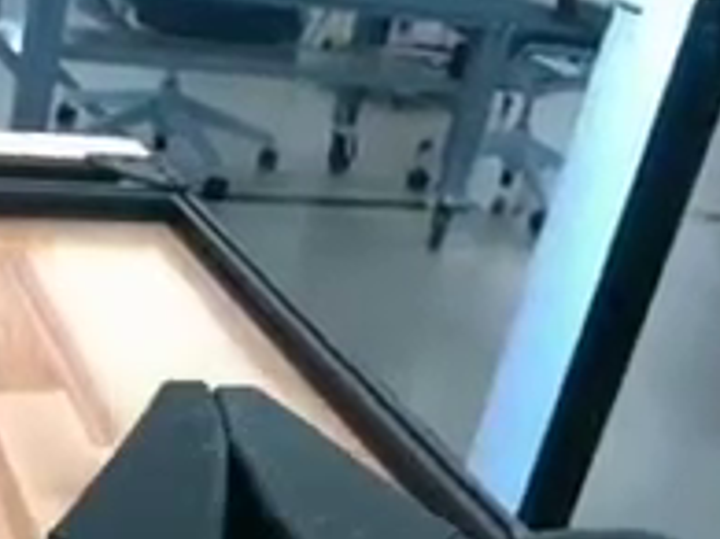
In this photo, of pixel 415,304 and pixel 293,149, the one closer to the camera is pixel 415,304.
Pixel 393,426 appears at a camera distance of 0.61 m.
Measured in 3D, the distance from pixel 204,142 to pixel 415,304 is 0.91 m.
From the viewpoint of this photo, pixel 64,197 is 0.80 m away.
